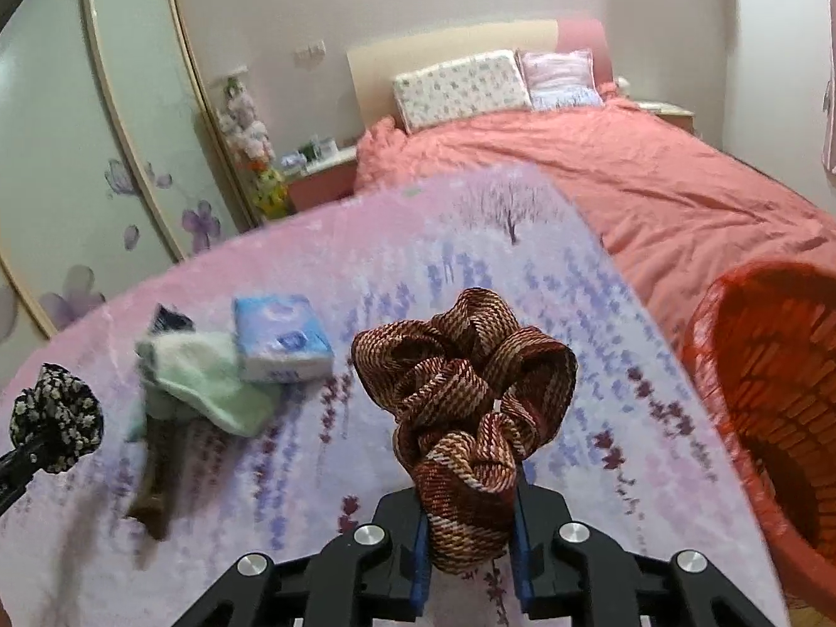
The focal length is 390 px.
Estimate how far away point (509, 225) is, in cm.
29.5
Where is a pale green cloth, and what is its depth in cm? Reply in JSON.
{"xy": [210, 384], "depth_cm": 17.2}
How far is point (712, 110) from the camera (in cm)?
198.2
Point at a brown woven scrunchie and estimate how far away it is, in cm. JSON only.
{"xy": [467, 390], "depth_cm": 11.3}
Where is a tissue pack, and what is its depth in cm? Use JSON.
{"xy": [279, 337], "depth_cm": 18.9}
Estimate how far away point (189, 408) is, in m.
0.189
